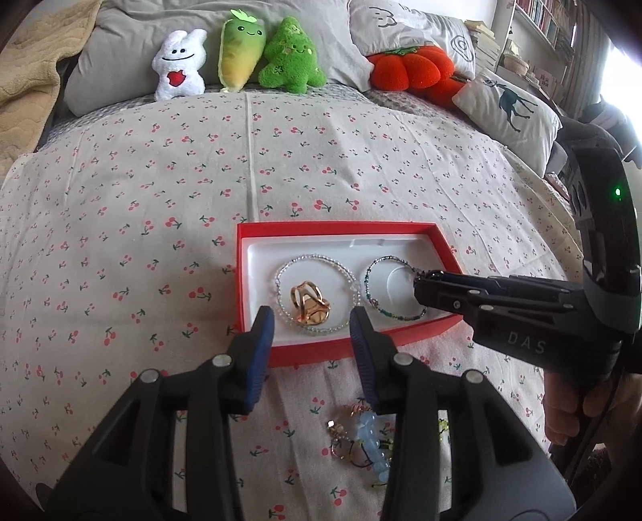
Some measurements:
**Question:** The red jewelry box at (313,350) stays where it is. Does the orange plush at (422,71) need to move up or down in the image to get there?
[1] down
[2] up
**Answer:** [1] down

**Question:** Hey, can you tell me if the small gold charm is wider than 3.7 cm?
[1] Yes
[2] No
**Answer:** [2] No

**Question:** The small gold charm: which way does the orange plush have to move to get there, right or left?
[1] left
[2] right
**Answer:** [1] left

**Question:** The orange plush stays put; to reach it, must the red jewelry box at (313,350) move farther from the camera or closer to it?
[1] farther
[2] closer
**Answer:** [1] farther

**Question:** What is the depth of the orange plush relative to the small gold charm, as seen from the camera: closer or farther?
[1] farther
[2] closer
**Answer:** [1] farther

